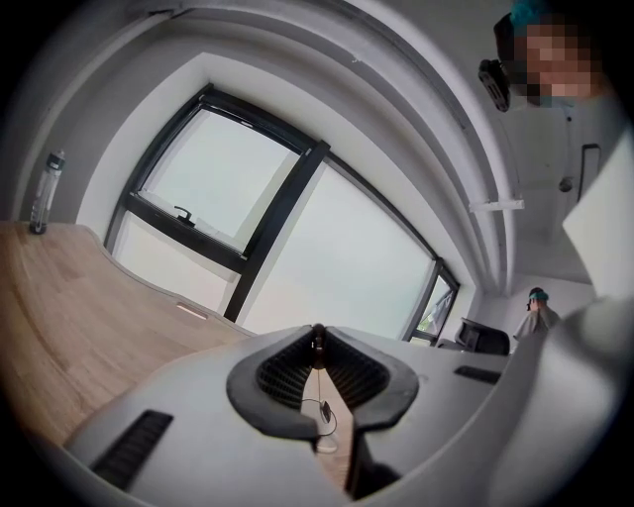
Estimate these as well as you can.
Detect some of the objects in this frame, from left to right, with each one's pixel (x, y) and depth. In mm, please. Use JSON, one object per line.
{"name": "black framed window", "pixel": [241, 213], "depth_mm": 804}
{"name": "black framed window", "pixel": [439, 304], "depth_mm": 1799}

